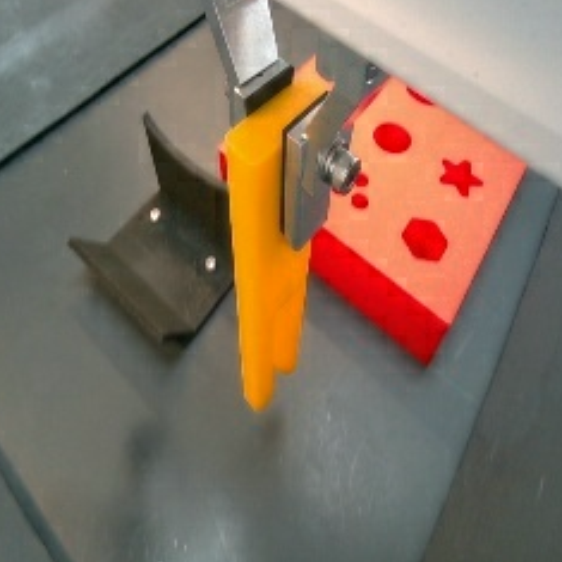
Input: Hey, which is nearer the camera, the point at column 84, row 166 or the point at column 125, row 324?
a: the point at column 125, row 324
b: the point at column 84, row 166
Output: a
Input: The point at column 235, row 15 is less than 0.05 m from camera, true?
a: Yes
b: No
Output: b
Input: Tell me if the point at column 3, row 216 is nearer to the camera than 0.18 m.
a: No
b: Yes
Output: a
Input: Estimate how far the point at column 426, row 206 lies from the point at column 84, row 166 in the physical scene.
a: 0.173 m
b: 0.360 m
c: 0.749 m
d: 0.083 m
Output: b
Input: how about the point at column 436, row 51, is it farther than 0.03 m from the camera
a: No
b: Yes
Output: b
